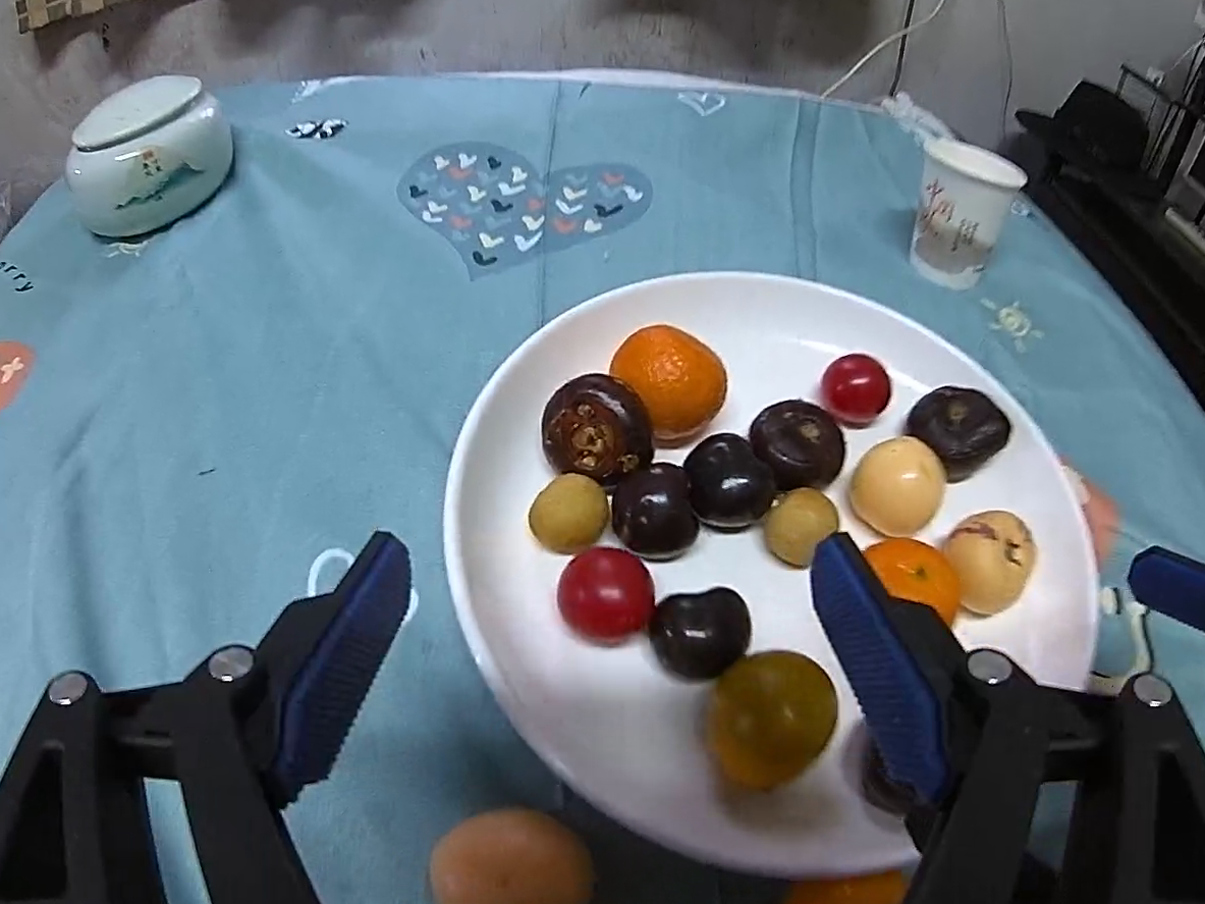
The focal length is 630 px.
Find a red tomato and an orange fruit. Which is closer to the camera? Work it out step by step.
Red tomato: at (605, 591), depth ~ 18.0 cm
Orange fruit: at (661, 362), depth ~ 23.6 cm
Comparison: 18.0 < 23.6
Closer to the camera: red tomato
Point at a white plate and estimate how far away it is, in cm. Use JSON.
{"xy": [610, 721], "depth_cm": 17.0}
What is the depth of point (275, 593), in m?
0.194
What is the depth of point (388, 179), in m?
0.394
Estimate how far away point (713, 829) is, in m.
0.135
